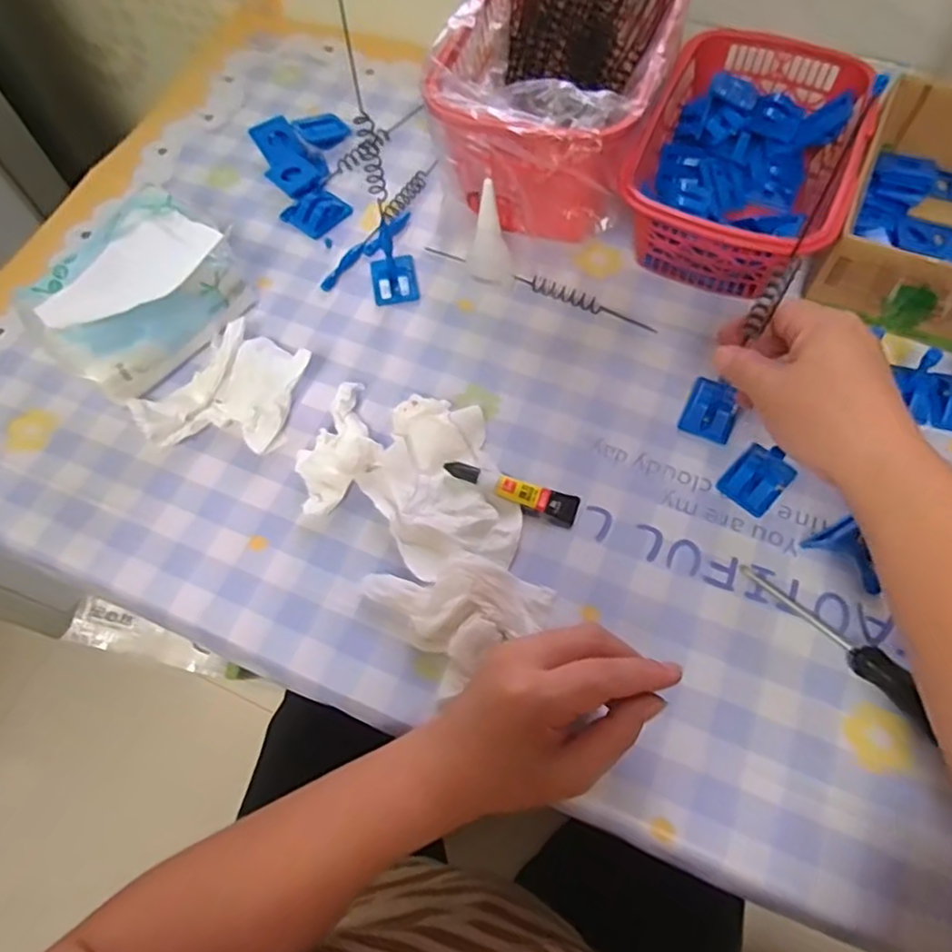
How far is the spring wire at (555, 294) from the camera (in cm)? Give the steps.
Edge pixels: (428, 246), (656, 330)
True span: about 18.5 cm
Apparent span = sqrt((656 - 428)^2 + (330 - 246)^2) = 243 px
Focal length: about 650 px
Distance from the camera = focal length * true span / apparent span = 650 * 18.5 / 243 = 49.5 cm
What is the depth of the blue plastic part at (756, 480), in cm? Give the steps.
Edge pixels: (780, 450), (735, 504)
True span: about 4.5 cm
Apparent span = sqrt((780 - 735)^2 + (504 - 450)^2) = 70 px
Distance from the camera = focal length * true span / apparent span = 650 * 4.5 / 70 = 41.8 cm
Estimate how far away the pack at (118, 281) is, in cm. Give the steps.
Edge pixels: (59, 362), (218, 229)
True span: about 14.7 cm
Apparent span = sqrt((218 - 59)^2 + (362 - 229)^2) = 207 px
Distance from the camera = focal length * true span / apparent span = 650 * 14.7 / 207 = 46.2 cm
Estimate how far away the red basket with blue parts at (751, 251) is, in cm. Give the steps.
Edge pixels: (789, 37), (709, 292)
True span: about 20.3 cm
Apparent span = sqrt((789 - 709)^2 + (292 - 37)^2) = 267 px
Distance from the camera = focal length * true span / apparent span = 650 * 20.3 / 267 = 49.4 cm
